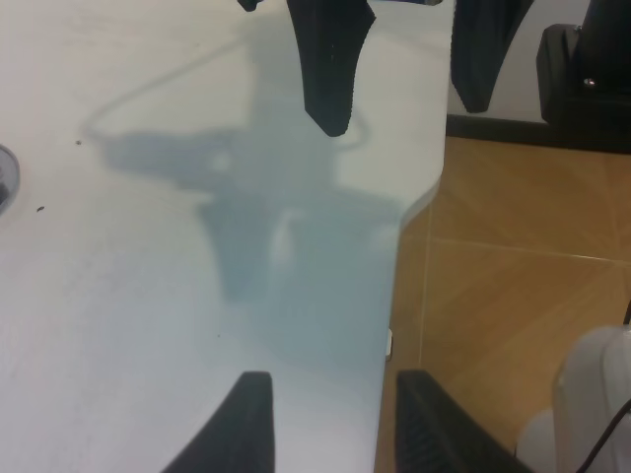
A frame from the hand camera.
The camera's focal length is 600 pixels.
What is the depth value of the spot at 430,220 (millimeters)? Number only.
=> 1332
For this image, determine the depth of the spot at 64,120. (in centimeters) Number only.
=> 39.8
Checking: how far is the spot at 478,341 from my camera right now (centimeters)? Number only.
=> 115.8
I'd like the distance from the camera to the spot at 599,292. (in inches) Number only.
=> 48.4
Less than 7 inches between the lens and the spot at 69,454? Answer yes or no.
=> No.
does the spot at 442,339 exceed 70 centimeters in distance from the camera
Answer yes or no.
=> Yes.
